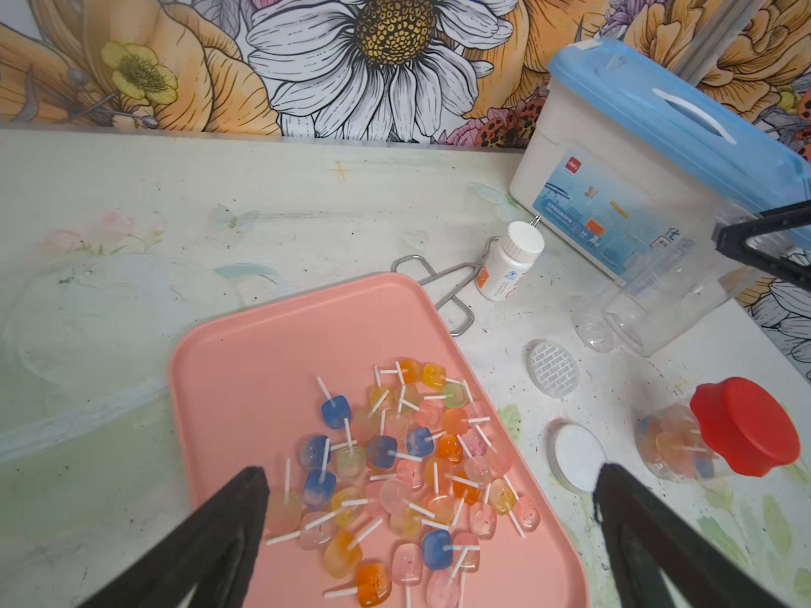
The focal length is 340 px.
Prompt: So is the red lid located at (748,429) left of the fingers, or right of them?
Response: Right.

Prompt: For alignment with the small white bottle located at (512,256), would you move the gripper left or right?
Response: Right.

Prompt: In the approach direction, what's the distance between the fingertips and the small white bottle located at (512,256), in millimeters?
Response: About 263 mm.

Prompt: Euclidean distance, fingertips → the pink tray located at (248,362), in millimeters?
Response: About 236 mm.

Prompt: How far forward is the red lid located at (748,429), measured from the fingertips along where the gripper points, in millimeters?
Response: About 127 mm.

